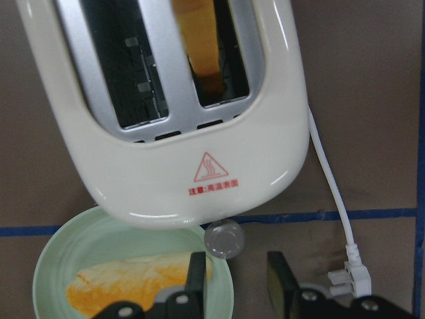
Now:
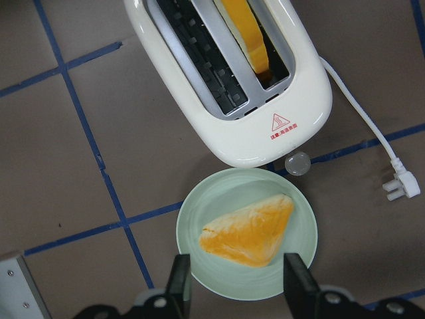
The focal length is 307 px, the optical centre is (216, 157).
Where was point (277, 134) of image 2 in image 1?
[200, 189]
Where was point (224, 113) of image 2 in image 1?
[122, 125]
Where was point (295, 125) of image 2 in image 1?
[235, 182]
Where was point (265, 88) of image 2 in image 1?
[203, 105]
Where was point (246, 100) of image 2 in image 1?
[166, 114]
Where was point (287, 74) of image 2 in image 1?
[247, 93]
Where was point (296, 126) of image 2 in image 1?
[236, 185]
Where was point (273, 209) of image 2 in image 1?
[181, 274]
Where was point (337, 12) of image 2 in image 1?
[334, 39]
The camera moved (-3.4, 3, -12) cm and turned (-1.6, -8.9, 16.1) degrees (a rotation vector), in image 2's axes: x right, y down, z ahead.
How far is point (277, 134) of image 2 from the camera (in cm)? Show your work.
Same point in image 1: (200, 189)
Lens distortion: small
Without the rotation = (200, 189) rotated by (1.6, 8.9, -16.1) degrees = (256, 177)
Parallax in y = 177 - 134 = 43 px
Pixels from centre = 177 - 157 = 20 px
Depth = (focal length * move down - pixels from centre * move ahead) / parallax = (307 * 3 - 20 * (-12)) / 43 = (921 - (-240)) / 43 = 1161 / 43 = 27.0 cm
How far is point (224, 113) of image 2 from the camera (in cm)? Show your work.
Same point in image 1: (122, 125)
Lens distortion: small
Without the rotation = (122, 125) rotated by (1.6, 8.9, -16.1) degrees = (165, 138)
Parallax in x = 165 - 224 = -59 px
Pixels from centre = 165 - 216 = -51 px
Depth = (focal length * move right - pixels from centre * move ahead) / parallax = (307 * (-3.4) - (-51) * (-12)) / (-59) = (-1043.8 - 612) / (-59) = -1655.8 / (-59) = 28.1 cm
